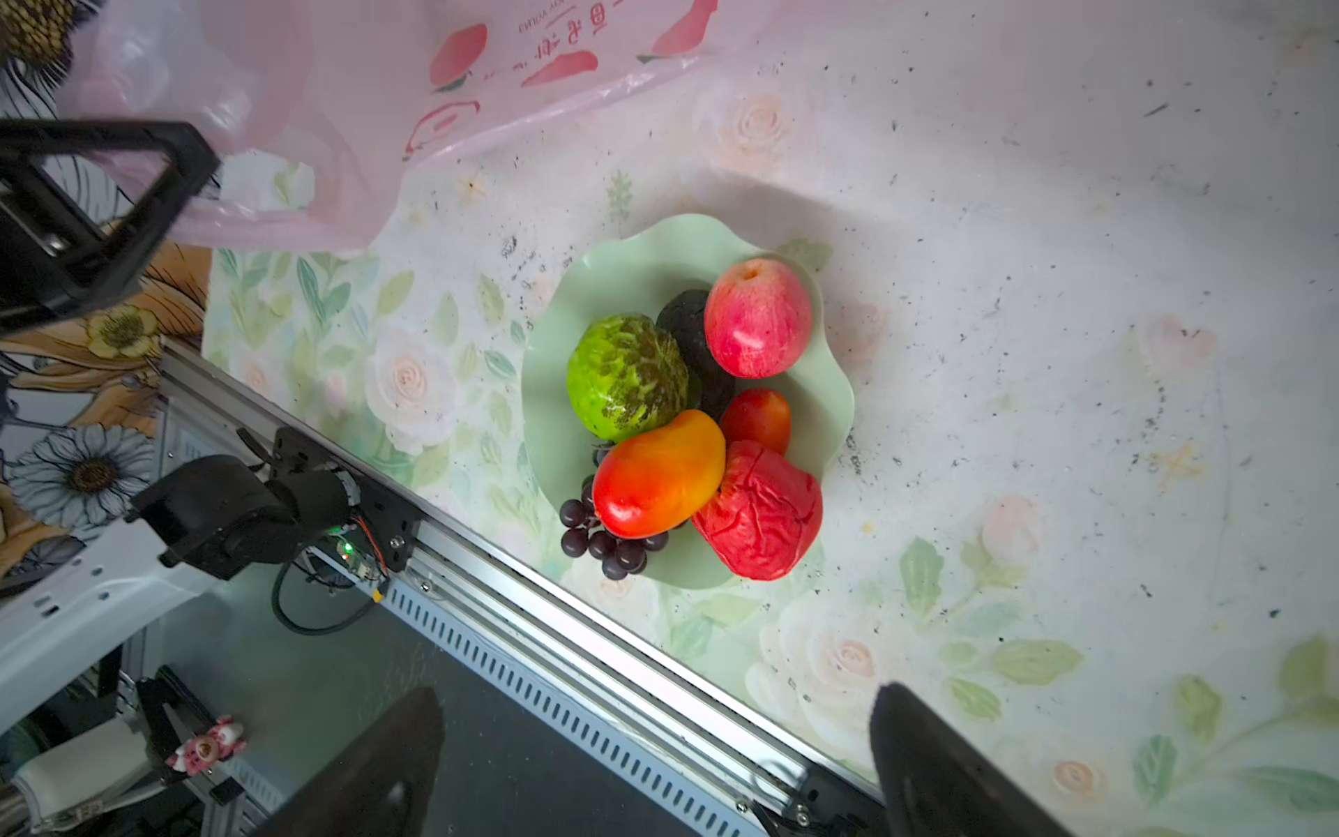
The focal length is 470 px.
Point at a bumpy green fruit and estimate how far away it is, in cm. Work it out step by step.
Pixel: (625, 364)
Opposite edges: (569, 396), (679, 355)
Apparent span = √((679 - 569)² + (396 - 355)²) = 117 px
Physical span ≈ 6.8 cm
Depth = focal length · physical span / apparent span = 470 · 6.8 / 117 = 27.3 cm
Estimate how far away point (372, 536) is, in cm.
48.0
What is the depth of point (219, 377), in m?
0.54
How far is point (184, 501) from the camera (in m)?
0.36
